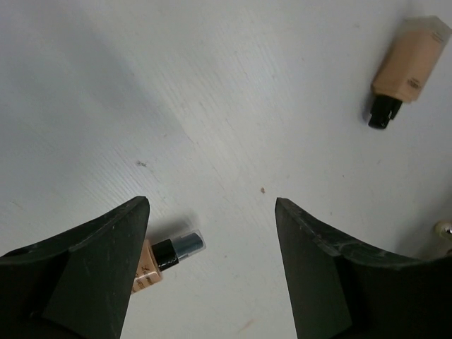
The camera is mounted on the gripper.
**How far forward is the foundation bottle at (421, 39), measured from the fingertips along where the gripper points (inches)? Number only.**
6.3

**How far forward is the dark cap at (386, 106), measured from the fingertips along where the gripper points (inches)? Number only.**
5.3

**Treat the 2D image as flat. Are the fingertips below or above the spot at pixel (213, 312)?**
above

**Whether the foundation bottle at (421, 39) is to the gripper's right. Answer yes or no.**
yes

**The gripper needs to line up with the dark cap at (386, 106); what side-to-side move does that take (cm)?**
right 16.3

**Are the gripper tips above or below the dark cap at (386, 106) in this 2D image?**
below

